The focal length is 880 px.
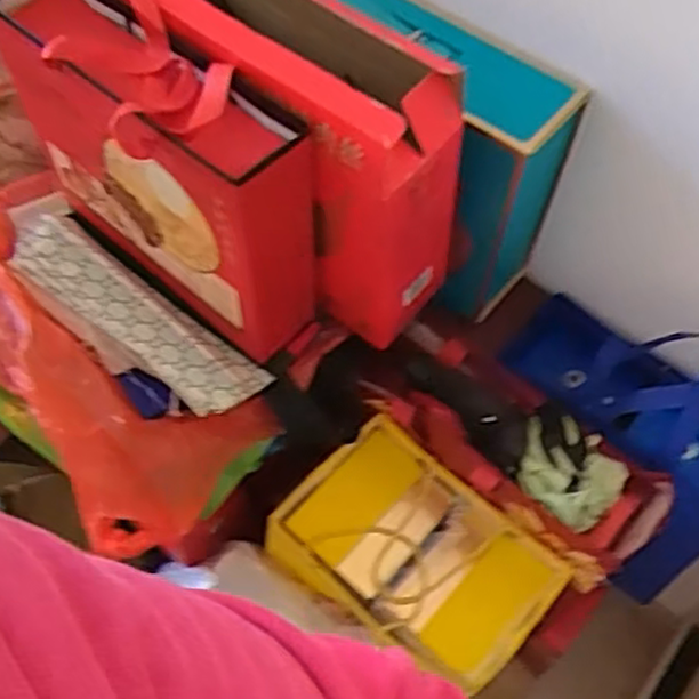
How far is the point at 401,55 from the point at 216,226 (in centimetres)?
20.8

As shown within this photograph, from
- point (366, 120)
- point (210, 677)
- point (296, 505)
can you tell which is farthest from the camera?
point (296, 505)

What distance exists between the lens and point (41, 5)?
2.581 feet

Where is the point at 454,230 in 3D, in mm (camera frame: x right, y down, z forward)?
(109, -124, 919)

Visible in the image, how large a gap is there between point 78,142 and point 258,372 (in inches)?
11.26

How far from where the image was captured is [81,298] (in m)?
0.908

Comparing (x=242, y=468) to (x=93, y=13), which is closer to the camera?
(x=93, y=13)

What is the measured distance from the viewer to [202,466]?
904 millimetres

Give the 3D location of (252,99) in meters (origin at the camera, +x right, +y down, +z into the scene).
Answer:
(-0.080, -0.207, 0.734)

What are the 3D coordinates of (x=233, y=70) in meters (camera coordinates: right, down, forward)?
(-0.097, -0.232, 0.736)

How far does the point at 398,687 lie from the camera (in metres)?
0.331

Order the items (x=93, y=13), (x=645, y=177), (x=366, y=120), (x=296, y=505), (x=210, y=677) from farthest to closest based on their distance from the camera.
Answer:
1. (x=645, y=177)
2. (x=296, y=505)
3. (x=93, y=13)
4. (x=366, y=120)
5. (x=210, y=677)

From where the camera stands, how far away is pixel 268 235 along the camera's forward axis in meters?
0.783

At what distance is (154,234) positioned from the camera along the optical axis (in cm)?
89.1

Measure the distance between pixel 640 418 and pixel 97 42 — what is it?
650mm

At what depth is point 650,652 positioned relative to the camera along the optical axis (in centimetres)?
131.4

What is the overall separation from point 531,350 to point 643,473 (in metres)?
0.188

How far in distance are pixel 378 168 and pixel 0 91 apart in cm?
70.3

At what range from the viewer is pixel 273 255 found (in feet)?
2.667

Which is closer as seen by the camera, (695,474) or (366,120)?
(366,120)

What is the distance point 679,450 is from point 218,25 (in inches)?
25.26

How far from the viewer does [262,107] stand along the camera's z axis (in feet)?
2.409

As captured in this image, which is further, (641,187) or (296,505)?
(641,187)
